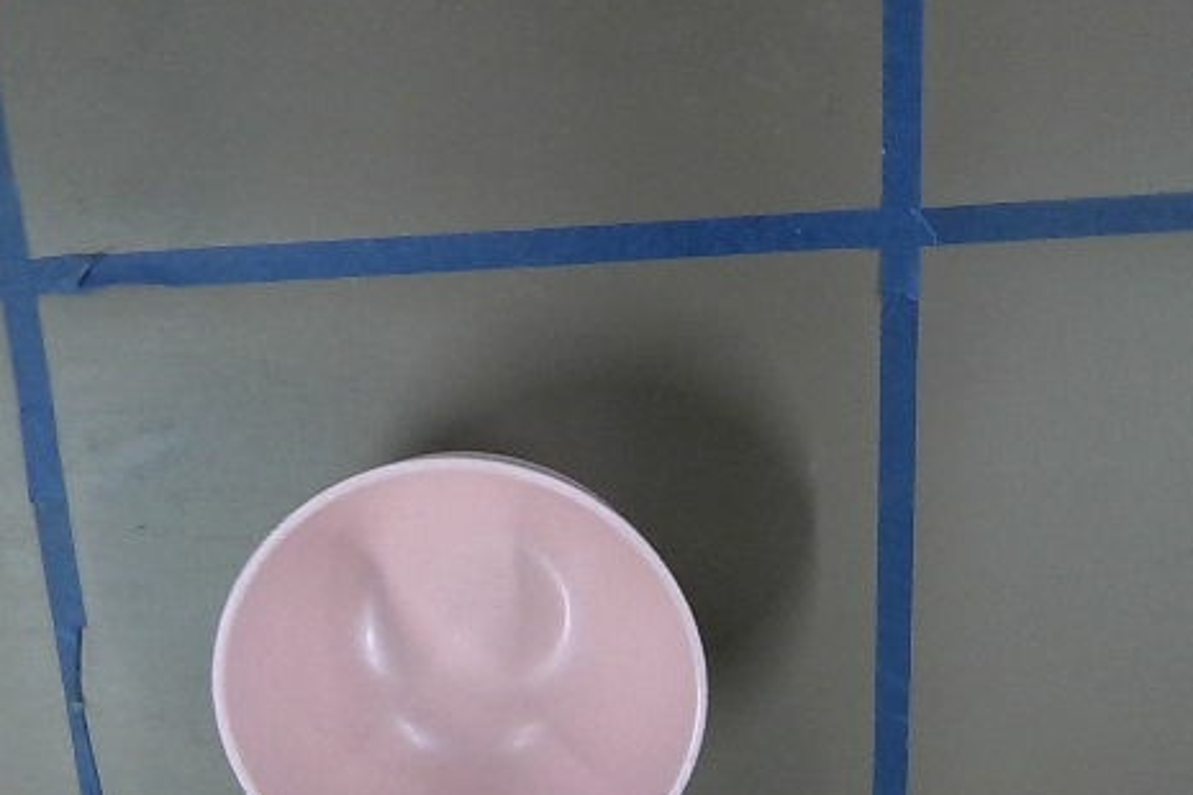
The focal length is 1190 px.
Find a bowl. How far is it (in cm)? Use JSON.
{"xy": [460, 673], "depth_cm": 34.7}
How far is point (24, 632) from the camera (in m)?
0.352
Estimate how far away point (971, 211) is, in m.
0.310
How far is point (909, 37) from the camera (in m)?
0.299
